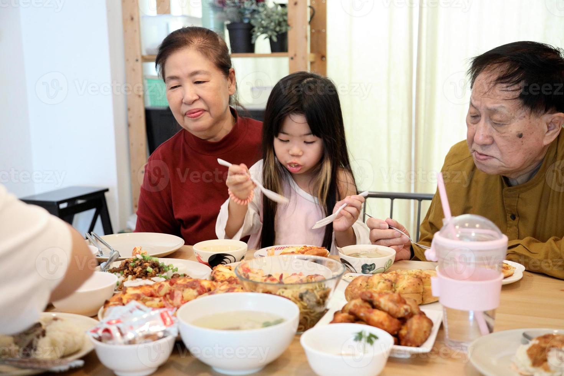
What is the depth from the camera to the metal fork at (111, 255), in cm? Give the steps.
Edges: (91, 232), (106, 271)
Actual span across the view ≈ 10.7 cm
Span in pixels = √((106 − 91)² + (271 − 232)²) = 42 px
Focal length ≈ 510 px
Distance from the camera = focal length × actual span / span in pixels = 510 × 10.7 / 42 = 129.9 cm
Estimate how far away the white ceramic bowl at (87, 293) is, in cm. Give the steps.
Edges: (61, 312), (114, 274)
Actual span across the view ≈ 12.7 cm
Span in pixels = √((114 − 61)² + (312 − 274)²) = 65 px
Distance from the camera = focal length × actual span / span in pixels = 510 × 12.7 / 65 = 99.6 cm
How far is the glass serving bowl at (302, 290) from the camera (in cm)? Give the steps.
Edges: (235, 271), (344, 271)
Actual span across the view ≈ 20.6 cm
Span in pixels = 344 − 235 = 109 px
Distance from the camera = focal length × actual span / span in pixels = 510 × 20.6 / 109 = 96.4 cm
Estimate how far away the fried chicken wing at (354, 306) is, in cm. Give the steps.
Edges: (340, 310), (369, 303)
Actual span across the view ≈ 5.1 cm
Span in pixels = √((369 − 340)² + (310 − 303)²) = 30 px
Distance from the camera = focal length × actual span / span in pixels = 510 × 5.1 / 30 = 86.7 cm
